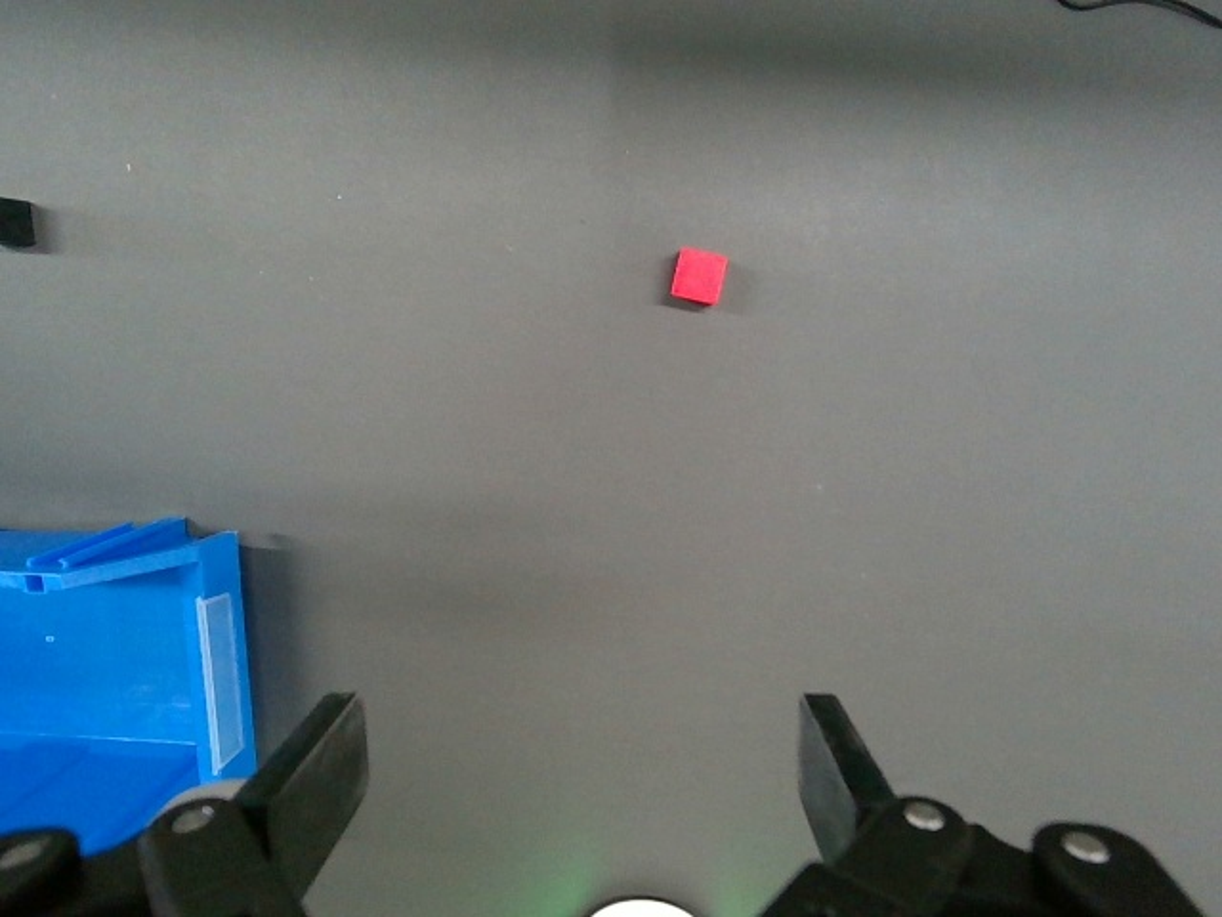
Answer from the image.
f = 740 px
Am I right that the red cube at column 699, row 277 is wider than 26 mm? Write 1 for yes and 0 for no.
1
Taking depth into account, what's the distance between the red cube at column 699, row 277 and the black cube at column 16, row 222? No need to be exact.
560 mm
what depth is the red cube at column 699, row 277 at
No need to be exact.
I'd say 548 mm.
